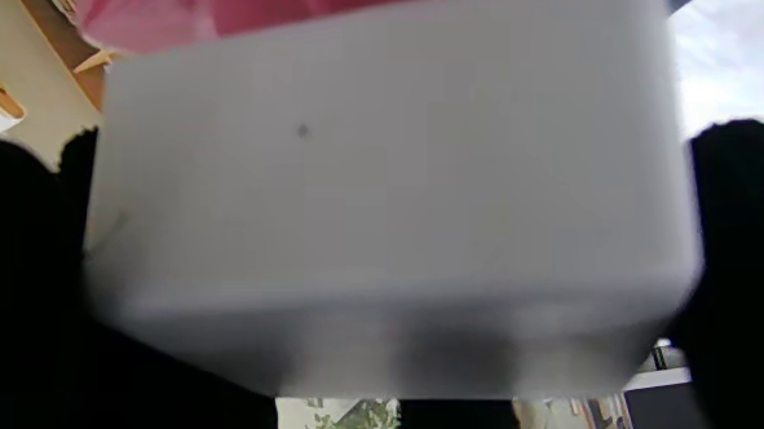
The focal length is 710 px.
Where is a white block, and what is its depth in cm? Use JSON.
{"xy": [392, 193], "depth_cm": 6.6}
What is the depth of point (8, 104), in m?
0.44
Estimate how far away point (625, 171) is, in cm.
6.2
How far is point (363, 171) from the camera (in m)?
0.07
